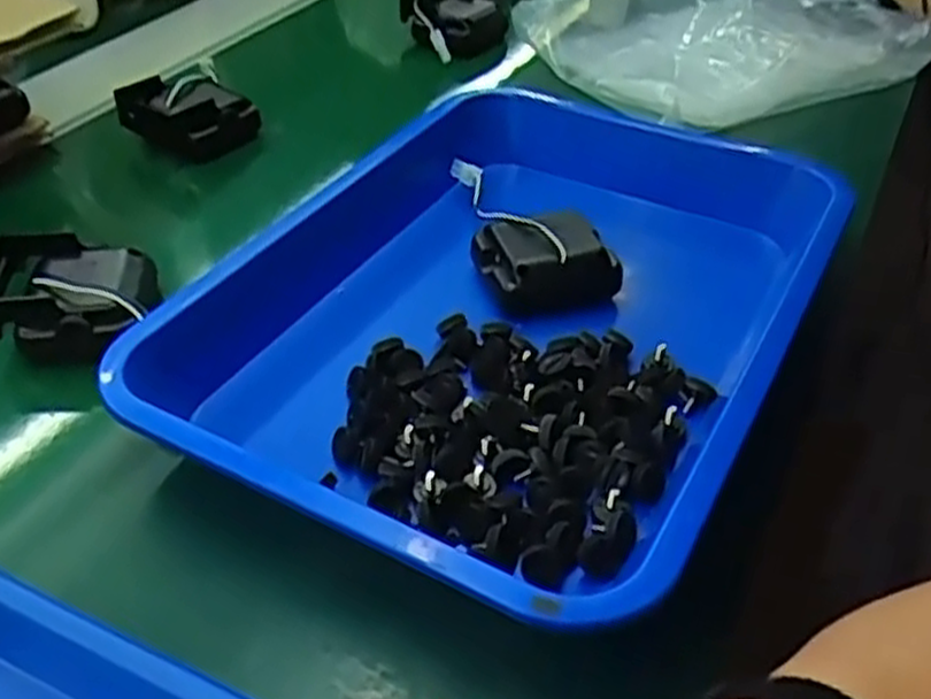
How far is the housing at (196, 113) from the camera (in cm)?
64.7
